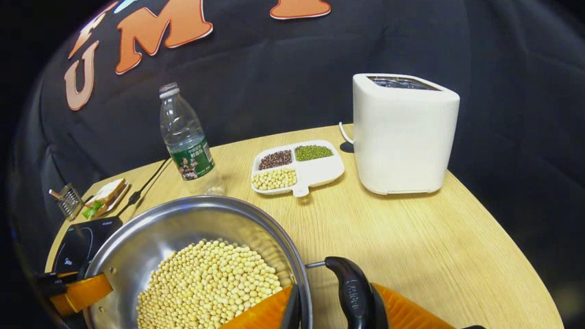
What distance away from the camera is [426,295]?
13.6 cm

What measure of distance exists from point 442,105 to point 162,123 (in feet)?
1.19

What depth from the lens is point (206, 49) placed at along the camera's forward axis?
507mm

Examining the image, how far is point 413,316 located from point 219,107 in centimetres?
67.0

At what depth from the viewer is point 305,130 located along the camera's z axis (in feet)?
1.90

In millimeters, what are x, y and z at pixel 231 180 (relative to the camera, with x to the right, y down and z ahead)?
(-117, 32, 404)

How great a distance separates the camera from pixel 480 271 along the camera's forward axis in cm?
13.4

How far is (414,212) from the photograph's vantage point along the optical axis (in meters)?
0.24

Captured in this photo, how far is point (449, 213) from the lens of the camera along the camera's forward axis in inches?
8.62

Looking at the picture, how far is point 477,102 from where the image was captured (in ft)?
1.55

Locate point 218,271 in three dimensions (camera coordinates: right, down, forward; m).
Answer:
(-0.084, 0.123, 0.198)

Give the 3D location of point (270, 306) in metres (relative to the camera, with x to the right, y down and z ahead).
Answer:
(-0.016, 0.091, 0.101)

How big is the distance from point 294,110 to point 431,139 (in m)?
0.46

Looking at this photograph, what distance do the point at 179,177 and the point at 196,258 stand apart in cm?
31.0

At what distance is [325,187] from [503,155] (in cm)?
57.0

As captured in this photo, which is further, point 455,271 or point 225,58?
point 225,58

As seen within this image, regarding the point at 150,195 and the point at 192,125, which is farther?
the point at 150,195

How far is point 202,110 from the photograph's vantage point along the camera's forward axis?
609 mm

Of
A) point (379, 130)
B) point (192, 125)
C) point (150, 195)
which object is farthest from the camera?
point (150, 195)

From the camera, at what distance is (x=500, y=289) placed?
10.3cm

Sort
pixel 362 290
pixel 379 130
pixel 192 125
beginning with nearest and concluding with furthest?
pixel 362 290 < pixel 379 130 < pixel 192 125

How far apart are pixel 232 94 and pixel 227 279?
556mm

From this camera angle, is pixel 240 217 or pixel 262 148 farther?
pixel 262 148
